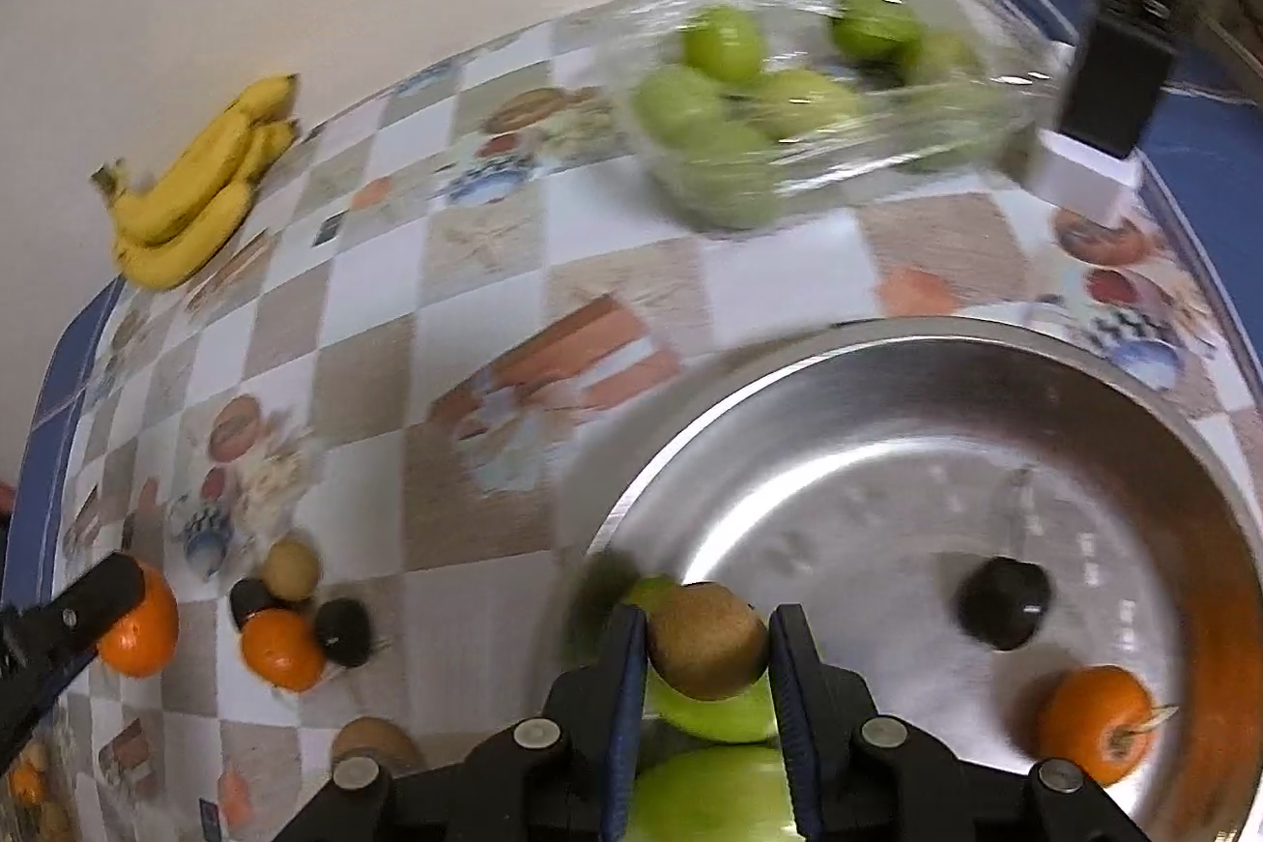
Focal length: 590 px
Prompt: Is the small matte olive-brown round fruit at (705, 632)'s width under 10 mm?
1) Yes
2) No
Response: 2

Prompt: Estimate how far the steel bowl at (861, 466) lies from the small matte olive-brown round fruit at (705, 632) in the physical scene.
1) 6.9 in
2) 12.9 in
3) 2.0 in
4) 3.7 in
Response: 4

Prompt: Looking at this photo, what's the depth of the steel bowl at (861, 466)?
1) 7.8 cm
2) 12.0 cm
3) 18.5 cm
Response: 3

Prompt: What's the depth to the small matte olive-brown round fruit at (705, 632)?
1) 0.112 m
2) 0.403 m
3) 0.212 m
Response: 1

